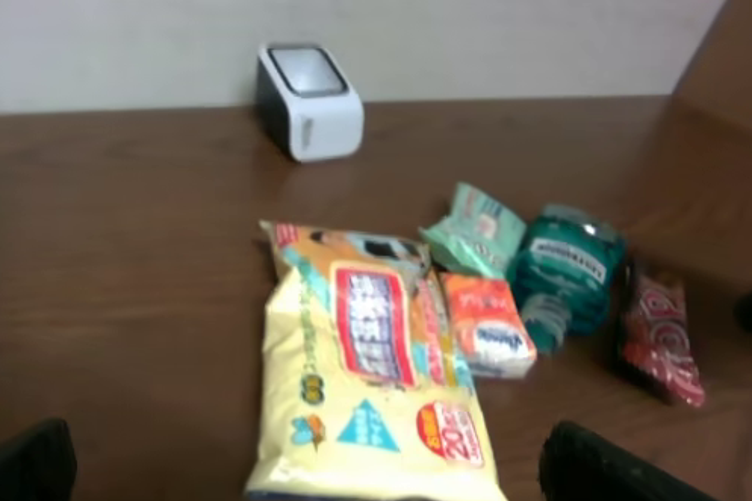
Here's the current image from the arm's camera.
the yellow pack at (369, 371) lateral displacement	Right 3.7 cm
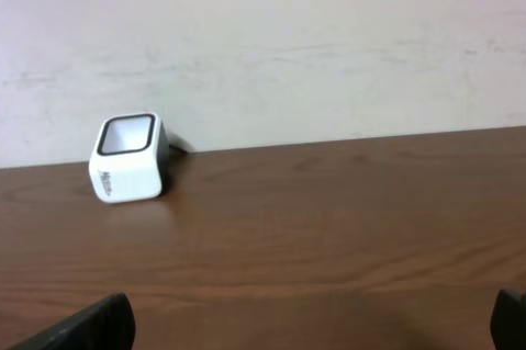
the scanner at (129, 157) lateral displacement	Left 23.0 cm
